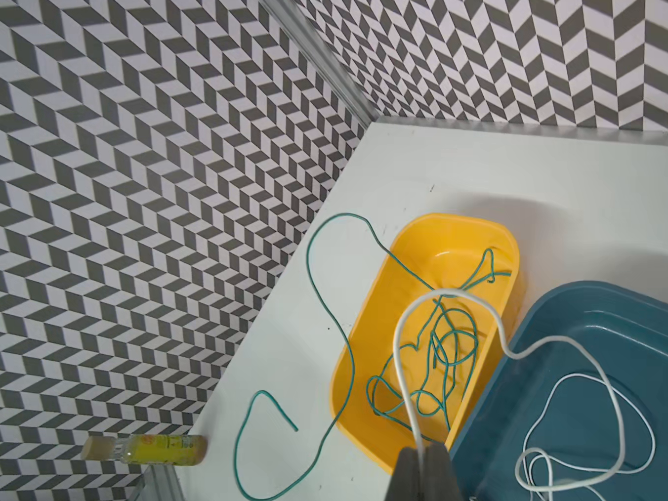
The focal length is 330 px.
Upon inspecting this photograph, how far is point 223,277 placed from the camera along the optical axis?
0.689m

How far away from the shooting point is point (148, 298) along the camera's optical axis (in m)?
0.635

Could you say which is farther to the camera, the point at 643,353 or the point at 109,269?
the point at 109,269

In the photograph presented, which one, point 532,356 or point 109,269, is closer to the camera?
point 532,356

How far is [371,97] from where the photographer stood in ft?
2.183

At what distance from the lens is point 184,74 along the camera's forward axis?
1.905 ft

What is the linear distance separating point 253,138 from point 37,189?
29.2 cm

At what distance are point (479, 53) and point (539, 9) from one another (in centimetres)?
9.4

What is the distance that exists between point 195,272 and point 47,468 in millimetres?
363

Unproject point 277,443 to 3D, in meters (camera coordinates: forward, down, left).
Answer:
(0.469, 0.255, 0.075)

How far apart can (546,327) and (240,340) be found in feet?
2.034

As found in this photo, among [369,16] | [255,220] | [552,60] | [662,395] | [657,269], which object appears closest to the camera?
[662,395]

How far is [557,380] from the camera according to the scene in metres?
0.255

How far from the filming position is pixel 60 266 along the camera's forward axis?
0.568 m

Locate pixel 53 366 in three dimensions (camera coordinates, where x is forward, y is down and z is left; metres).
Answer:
(0.594, 0.169, 0.413)

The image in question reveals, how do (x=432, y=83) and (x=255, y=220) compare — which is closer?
(x=432, y=83)

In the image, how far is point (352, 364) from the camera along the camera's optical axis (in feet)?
1.252

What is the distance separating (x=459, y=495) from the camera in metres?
0.064

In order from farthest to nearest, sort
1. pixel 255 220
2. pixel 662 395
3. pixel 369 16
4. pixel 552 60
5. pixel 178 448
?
1. pixel 255 220
2. pixel 178 448
3. pixel 369 16
4. pixel 552 60
5. pixel 662 395

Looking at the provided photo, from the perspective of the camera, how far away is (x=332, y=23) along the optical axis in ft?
1.873

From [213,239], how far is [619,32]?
63.5 cm

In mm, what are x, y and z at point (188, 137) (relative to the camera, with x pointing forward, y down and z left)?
(604, -165, 219)

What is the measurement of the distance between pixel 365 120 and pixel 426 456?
2.358 feet
